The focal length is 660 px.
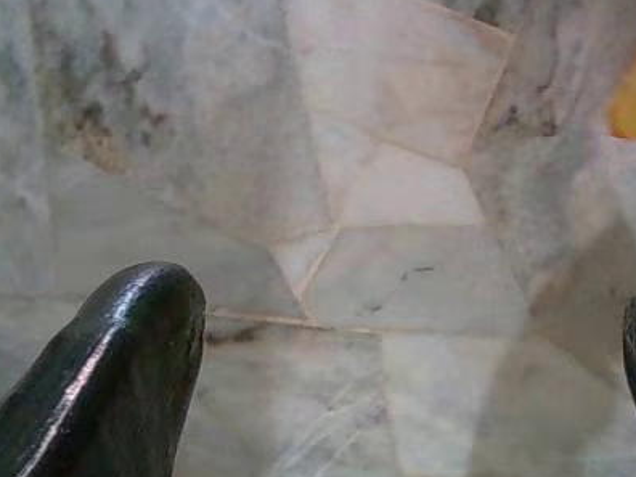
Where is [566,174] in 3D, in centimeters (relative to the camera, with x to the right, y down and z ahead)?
(29.5, -7.6, 75.0)

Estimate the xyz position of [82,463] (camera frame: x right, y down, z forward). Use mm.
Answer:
(-22, 22, 63)

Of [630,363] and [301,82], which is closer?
[630,363]

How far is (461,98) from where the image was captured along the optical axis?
783 millimetres

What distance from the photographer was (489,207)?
29.11 inches

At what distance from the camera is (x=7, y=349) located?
2.320 ft

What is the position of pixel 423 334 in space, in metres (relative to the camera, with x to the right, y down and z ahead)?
(0.115, 0.106, 0.697)

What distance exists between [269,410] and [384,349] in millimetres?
138

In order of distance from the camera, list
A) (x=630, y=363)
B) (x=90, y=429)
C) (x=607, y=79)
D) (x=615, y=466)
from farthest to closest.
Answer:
(x=607, y=79) > (x=615, y=466) > (x=630, y=363) > (x=90, y=429)

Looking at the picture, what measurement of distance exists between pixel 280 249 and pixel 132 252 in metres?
0.162

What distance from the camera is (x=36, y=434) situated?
0.062m

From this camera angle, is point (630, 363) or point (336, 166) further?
point (336, 166)

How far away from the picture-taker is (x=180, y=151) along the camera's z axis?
0.767 meters

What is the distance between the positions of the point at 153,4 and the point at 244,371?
0.470 m

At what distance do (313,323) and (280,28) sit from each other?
0.372 metres

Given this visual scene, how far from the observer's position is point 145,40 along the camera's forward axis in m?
0.814

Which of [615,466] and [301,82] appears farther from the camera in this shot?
[301,82]

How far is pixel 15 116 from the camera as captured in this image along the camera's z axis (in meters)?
0.788

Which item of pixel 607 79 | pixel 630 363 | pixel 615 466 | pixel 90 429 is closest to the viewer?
pixel 90 429

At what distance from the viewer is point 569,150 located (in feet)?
2.492

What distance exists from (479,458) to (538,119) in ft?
1.330

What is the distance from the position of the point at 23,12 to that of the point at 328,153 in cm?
41.7

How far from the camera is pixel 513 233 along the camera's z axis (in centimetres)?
73.0
